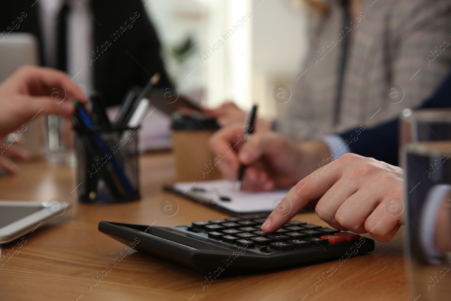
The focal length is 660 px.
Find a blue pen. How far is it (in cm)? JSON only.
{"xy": [103, 148], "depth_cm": 76.0}
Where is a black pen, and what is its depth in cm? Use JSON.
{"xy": [249, 131], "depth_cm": 84.6}
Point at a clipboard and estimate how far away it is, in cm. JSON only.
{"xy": [227, 197], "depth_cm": 76.2}
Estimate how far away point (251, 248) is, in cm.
54.2
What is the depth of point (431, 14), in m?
1.124
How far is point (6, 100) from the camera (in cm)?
83.3
